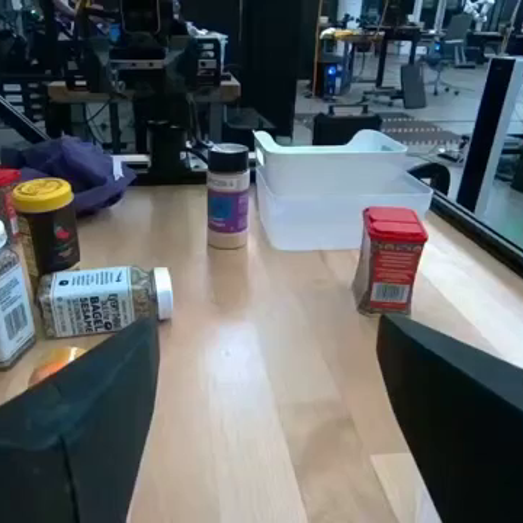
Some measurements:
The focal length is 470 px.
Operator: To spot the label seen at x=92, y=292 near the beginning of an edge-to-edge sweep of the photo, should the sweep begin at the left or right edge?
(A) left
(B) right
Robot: A
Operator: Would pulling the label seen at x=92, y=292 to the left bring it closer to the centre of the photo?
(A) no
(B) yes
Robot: A
